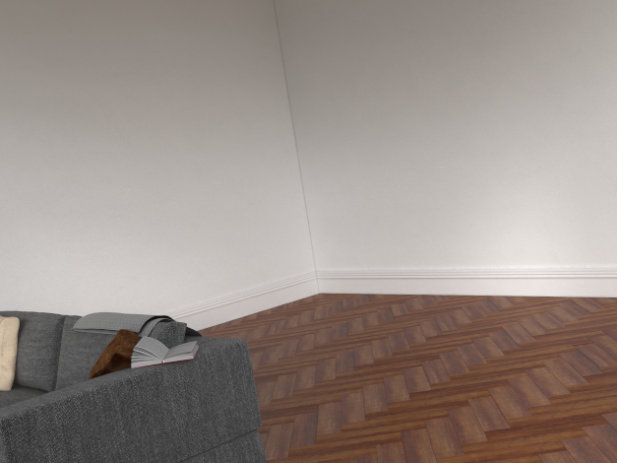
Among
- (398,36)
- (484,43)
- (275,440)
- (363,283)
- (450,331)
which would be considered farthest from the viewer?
(363,283)

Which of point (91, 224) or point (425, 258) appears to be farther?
point (425, 258)

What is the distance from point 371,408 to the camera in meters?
4.92

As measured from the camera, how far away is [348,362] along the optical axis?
609 cm

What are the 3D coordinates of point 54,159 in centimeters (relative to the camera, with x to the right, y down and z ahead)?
(-212, -60, 738)

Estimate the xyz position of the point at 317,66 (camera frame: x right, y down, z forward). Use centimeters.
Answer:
(9, -165, 879)

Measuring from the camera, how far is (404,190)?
27.0ft

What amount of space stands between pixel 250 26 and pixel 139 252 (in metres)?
2.63

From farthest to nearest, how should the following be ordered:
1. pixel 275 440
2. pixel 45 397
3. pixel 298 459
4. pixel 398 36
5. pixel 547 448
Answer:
1. pixel 398 36
2. pixel 275 440
3. pixel 298 459
4. pixel 547 448
5. pixel 45 397

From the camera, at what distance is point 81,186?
7.54m

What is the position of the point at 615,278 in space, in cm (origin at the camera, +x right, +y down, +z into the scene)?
(241, 37, 676)

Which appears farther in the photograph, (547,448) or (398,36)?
(398,36)

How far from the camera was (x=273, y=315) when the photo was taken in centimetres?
840

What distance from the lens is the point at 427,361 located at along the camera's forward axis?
18.9ft

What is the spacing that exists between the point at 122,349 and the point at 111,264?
375 cm

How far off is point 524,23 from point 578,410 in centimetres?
373

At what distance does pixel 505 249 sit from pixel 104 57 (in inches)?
153

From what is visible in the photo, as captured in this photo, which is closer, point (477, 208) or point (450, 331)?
point (450, 331)

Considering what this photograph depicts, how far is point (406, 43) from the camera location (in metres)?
7.91

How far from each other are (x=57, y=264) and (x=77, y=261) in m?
0.18

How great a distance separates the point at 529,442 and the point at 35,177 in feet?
15.9

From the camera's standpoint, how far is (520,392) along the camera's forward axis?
4.77m

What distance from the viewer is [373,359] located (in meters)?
6.06
